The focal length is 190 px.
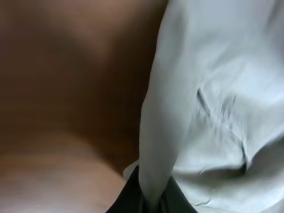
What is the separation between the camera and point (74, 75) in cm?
16.0

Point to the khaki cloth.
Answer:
(209, 106)

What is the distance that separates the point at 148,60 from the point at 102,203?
0.139 m

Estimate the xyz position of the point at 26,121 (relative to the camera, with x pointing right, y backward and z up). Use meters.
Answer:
(-0.081, -0.138, -0.010)

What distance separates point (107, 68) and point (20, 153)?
9.3 centimetres

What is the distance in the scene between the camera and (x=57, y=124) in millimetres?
148

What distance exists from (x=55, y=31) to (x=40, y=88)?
0.049 meters

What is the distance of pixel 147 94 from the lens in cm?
19.2

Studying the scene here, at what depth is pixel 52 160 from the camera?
143 millimetres

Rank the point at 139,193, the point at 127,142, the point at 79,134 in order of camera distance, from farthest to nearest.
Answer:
the point at 127,142 → the point at 79,134 → the point at 139,193

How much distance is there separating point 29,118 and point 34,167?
0.034 meters

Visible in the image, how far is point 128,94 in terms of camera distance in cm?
18.2

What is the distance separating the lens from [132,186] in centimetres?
7.0

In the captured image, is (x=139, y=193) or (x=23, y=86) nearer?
(x=139, y=193)

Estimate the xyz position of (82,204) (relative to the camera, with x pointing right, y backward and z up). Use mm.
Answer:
(-45, -149, -75)

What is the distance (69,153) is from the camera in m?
0.149

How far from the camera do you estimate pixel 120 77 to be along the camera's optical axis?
181mm

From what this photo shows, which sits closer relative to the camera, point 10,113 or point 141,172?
point 141,172
